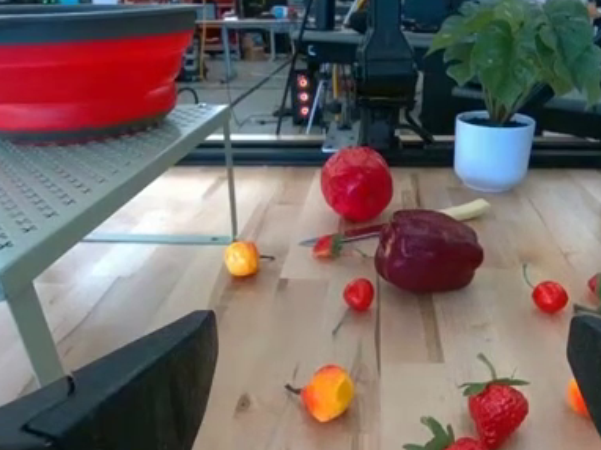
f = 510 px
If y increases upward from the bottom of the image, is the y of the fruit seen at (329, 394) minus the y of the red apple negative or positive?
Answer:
negative
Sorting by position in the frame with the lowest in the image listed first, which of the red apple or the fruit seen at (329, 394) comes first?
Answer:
the fruit
